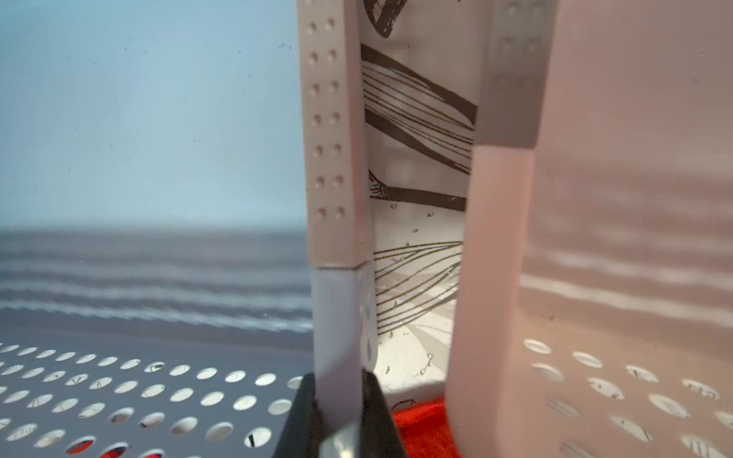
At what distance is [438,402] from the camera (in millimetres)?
165

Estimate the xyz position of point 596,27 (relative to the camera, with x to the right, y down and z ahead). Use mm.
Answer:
(84, -70, 135)

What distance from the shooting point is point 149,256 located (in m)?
0.19

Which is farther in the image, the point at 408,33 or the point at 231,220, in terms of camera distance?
the point at 231,220

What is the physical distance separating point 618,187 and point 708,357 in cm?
6.2

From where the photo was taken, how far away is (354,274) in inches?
3.22

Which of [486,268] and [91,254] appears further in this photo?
[91,254]

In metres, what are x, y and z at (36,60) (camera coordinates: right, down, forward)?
(-0.194, -0.092, 0.190)

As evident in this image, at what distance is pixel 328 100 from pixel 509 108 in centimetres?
3.7

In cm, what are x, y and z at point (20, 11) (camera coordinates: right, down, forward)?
(-20.5, -12.0, 18.8)

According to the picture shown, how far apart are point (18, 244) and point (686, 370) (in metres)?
0.33

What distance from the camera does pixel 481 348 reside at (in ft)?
0.26

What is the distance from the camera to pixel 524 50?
0.07 meters

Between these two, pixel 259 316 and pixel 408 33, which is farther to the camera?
pixel 259 316

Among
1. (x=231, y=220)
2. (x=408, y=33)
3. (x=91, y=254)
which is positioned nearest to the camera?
(x=408, y=33)

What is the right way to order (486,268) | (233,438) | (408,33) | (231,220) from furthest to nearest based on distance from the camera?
(231,220)
(408,33)
(233,438)
(486,268)

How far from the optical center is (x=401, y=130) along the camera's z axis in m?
0.16

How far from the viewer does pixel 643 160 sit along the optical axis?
0.14 m

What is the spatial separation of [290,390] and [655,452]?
0.11 metres

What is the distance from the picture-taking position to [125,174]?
0.19 metres

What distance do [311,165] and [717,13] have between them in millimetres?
149

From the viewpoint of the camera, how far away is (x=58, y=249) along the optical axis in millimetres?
204

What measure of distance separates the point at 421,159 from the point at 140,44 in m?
0.15
